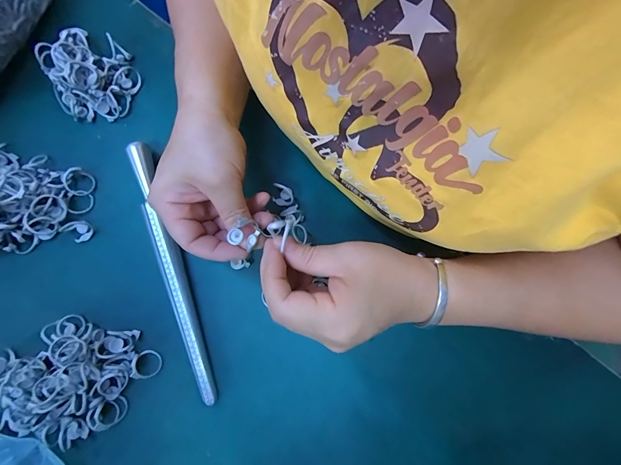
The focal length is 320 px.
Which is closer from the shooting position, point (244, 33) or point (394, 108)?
point (394, 108)

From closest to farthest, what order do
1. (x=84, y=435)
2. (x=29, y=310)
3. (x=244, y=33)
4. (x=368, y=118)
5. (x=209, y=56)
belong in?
(x=368, y=118)
(x=244, y=33)
(x=209, y=56)
(x=84, y=435)
(x=29, y=310)

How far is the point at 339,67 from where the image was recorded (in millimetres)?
174

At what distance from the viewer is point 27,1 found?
30.4cm

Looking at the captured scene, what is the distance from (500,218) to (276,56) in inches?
6.04

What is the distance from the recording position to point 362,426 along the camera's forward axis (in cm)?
26.0

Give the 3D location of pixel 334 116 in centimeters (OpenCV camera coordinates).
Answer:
(1.5, -7.2, 19.5)

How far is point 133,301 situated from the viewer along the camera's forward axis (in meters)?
0.29

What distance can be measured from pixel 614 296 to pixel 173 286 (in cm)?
32.3

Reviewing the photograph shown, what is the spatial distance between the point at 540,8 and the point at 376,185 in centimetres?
11.3

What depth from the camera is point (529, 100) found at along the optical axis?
11.9cm

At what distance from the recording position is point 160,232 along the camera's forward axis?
0.28m

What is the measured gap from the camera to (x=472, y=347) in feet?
0.92

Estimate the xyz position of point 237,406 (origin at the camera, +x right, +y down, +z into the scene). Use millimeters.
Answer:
(-62, 148, 269)

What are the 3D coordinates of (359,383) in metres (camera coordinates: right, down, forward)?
(0.042, 0.129, 0.270)

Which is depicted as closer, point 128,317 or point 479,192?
point 479,192

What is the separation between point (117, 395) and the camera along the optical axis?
0.27 metres

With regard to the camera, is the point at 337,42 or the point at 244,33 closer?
the point at 337,42

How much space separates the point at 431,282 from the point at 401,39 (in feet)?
0.45

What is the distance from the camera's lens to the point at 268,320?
0.29 meters

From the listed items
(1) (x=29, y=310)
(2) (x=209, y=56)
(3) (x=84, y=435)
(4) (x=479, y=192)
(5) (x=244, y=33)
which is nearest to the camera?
(4) (x=479, y=192)

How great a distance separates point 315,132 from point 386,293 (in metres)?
0.11

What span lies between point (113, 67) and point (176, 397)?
12.73 inches
